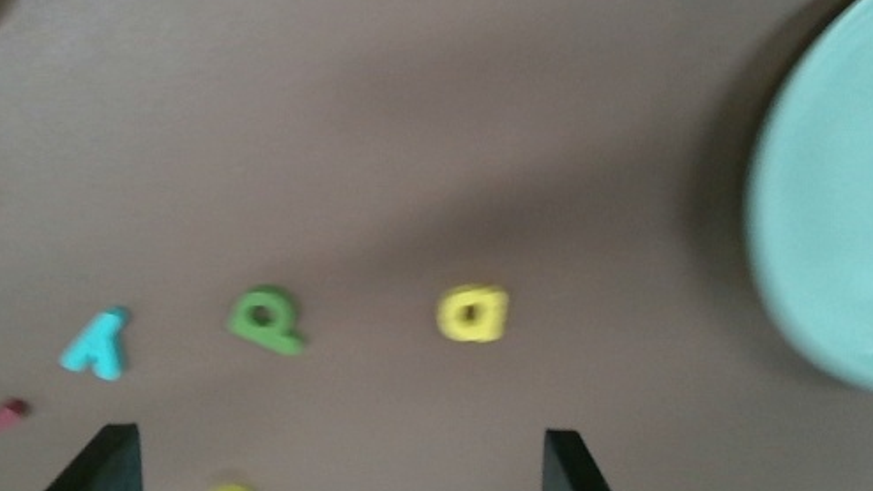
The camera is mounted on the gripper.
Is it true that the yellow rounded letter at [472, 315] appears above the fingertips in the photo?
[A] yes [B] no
A
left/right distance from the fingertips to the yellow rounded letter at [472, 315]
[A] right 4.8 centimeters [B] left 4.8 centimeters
A
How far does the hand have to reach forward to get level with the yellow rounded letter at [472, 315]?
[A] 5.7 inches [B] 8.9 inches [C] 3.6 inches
A
